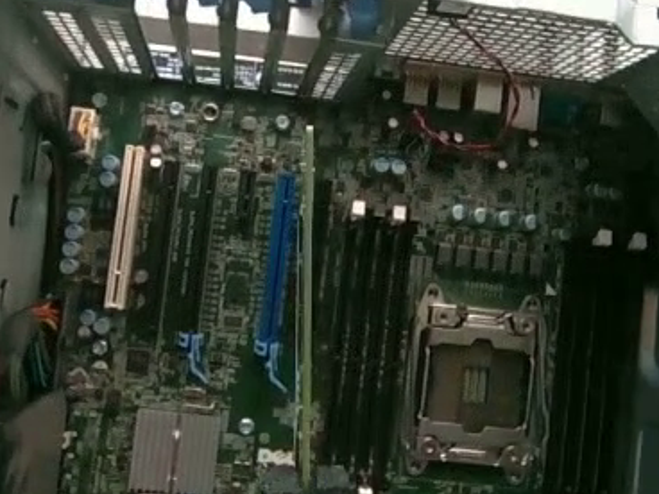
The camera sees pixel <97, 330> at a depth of 0.36 meters.
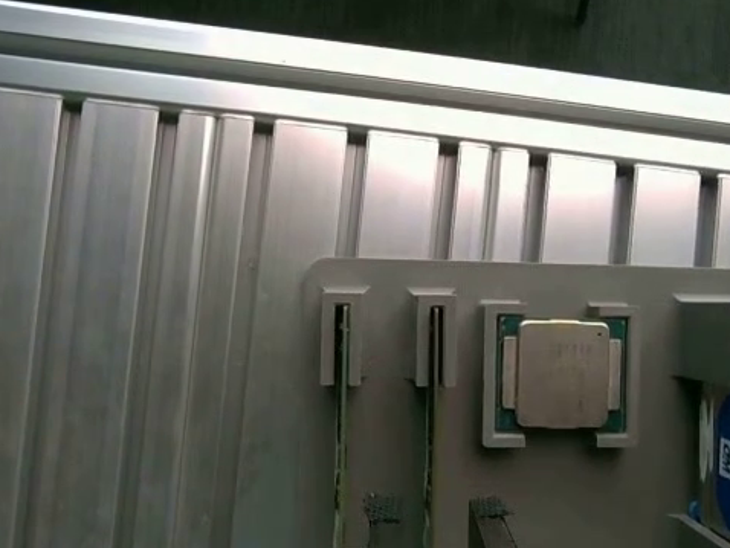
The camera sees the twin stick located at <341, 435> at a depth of 0.23 meters.
